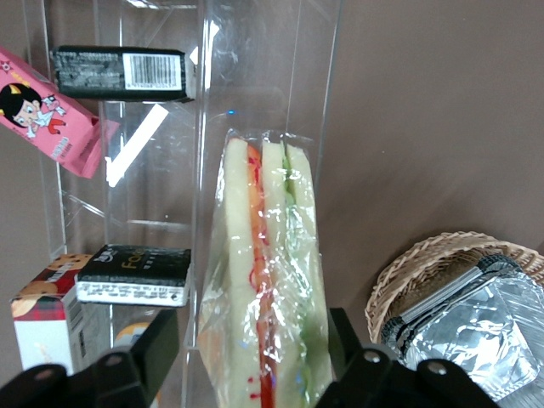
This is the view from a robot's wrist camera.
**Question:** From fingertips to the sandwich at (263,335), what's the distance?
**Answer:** 0.6 inches, roughly.

